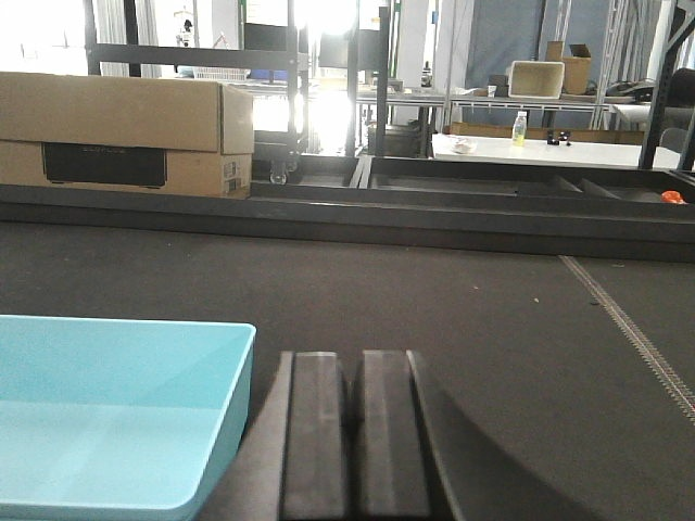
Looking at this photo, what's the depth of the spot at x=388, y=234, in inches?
40.4 in.
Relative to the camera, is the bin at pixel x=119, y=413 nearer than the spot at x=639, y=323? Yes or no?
Yes.
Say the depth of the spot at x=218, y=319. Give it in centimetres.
74.4 cm.
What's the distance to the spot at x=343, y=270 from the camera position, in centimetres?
91.4 cm.
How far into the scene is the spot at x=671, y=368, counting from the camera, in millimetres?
662 mm.
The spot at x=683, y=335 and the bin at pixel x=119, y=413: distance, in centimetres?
71.9 cm.
